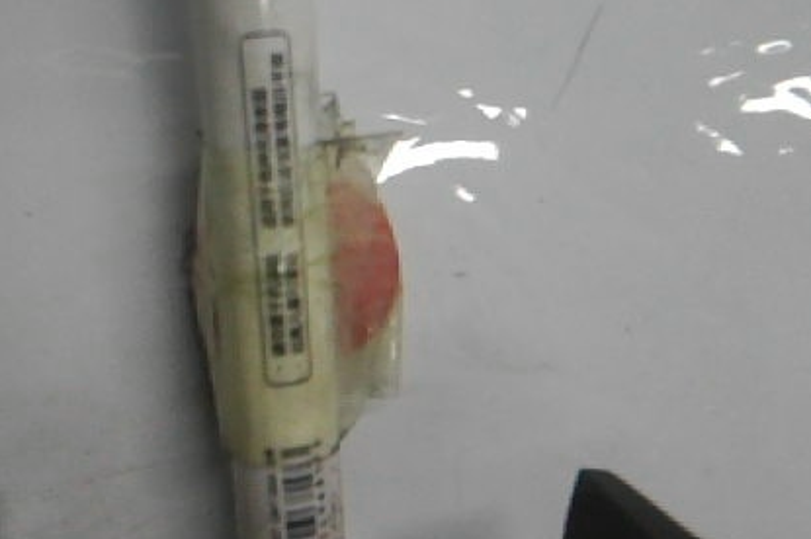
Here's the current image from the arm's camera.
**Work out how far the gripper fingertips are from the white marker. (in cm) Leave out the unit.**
3.1

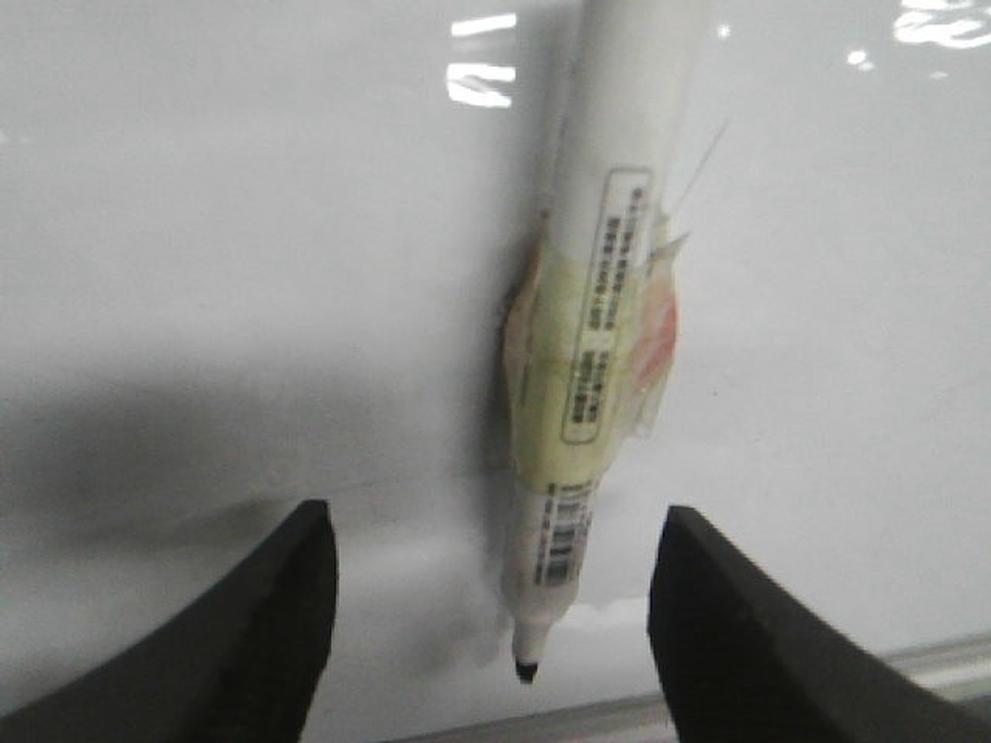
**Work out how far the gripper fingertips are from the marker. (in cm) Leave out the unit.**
4.0

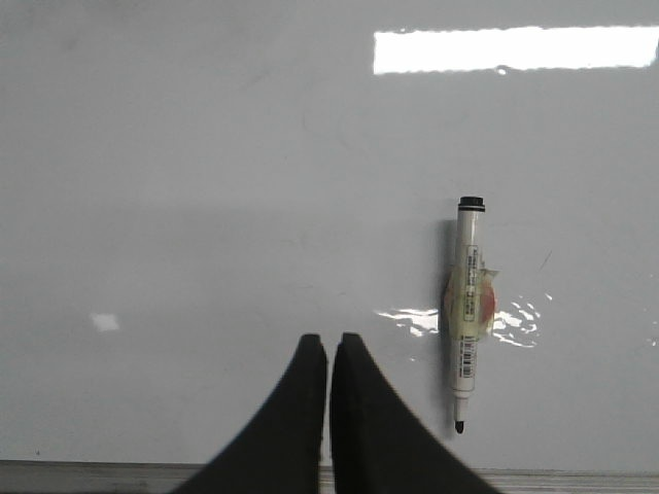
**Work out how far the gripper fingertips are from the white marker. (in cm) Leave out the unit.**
19.3

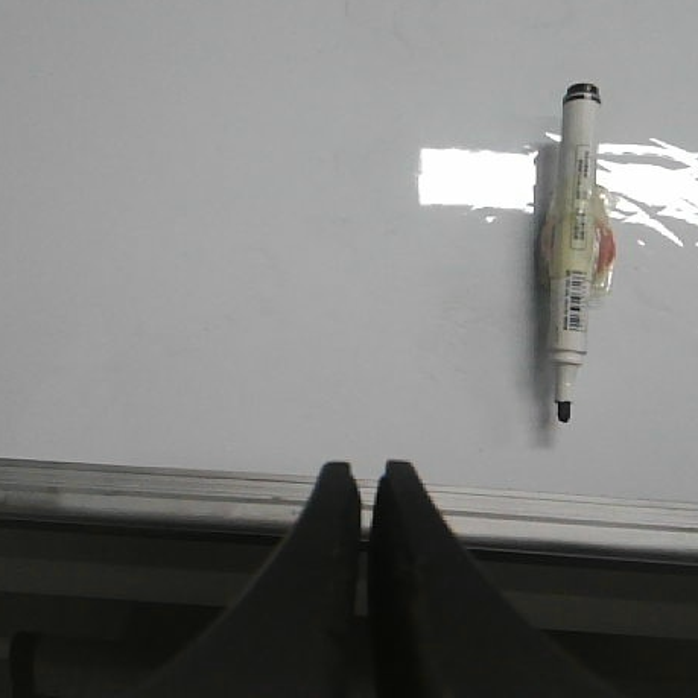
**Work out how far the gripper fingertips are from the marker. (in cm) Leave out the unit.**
20.8

